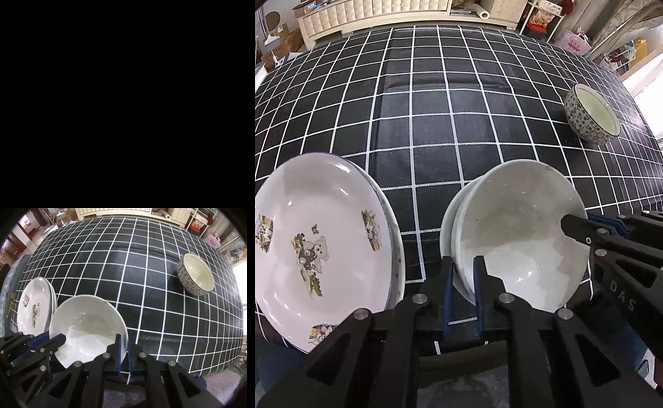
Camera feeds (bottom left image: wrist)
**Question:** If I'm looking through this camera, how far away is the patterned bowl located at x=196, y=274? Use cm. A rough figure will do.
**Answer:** 17 cm

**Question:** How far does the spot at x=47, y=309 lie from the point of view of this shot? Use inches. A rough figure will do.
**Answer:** 6 in

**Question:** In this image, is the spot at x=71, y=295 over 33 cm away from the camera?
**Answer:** no

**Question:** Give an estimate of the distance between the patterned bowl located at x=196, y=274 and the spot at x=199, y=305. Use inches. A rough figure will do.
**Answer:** 3 in

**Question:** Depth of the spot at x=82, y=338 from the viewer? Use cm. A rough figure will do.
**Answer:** 14 cm

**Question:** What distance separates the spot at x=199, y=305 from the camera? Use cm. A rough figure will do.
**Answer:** 17 cm

